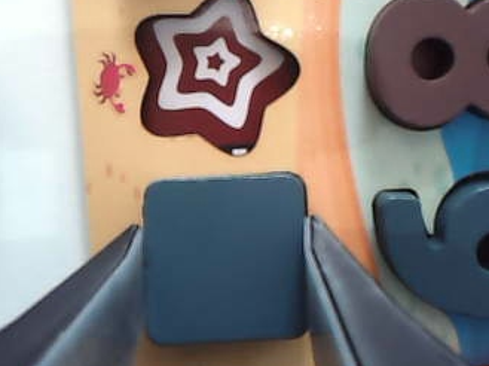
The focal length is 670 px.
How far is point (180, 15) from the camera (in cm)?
14.4
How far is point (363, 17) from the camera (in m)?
0.148
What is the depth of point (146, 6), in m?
0.144
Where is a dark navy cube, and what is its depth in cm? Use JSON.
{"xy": [223, 264], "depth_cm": 11.3}
